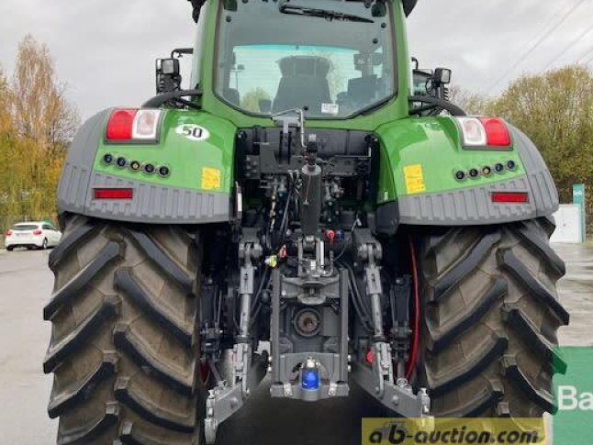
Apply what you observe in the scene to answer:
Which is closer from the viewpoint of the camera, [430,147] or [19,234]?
[430,147]

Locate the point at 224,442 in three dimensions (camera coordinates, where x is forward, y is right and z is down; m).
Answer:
(4.04, -0.43, 1.31)

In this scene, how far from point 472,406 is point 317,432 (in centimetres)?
141

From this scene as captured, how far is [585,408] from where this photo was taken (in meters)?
4.74

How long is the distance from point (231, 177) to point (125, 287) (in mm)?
714

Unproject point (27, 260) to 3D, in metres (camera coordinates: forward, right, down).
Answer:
(23.90, -9.44, 1.32)

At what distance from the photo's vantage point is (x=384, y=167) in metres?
3.48

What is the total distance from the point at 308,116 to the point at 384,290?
1095 mm

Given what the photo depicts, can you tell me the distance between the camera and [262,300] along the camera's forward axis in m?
3.46

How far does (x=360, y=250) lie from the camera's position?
3442mm

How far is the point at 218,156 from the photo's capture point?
10.5 ft

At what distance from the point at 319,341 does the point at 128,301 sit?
3.11 ft

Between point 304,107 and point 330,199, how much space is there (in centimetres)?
64

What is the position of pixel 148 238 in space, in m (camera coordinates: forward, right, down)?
(3.08, -0.68, 0.07)

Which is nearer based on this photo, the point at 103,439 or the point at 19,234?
the point at 103,439

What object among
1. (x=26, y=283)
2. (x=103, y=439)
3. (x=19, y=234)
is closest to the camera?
(x=103, y=439)

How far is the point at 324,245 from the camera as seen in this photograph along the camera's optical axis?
342 centimetres

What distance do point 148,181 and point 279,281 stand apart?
30.3 inches

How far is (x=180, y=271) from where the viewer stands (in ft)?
10.0

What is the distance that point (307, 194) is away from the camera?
317 cm

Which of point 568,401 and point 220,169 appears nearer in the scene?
point 220,169

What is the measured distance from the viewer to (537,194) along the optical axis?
10.4ft

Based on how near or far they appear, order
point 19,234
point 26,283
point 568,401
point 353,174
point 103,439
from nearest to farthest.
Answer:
point 103,439 → point 353,174 → point 568,401 → point 26,283 → point 19,234
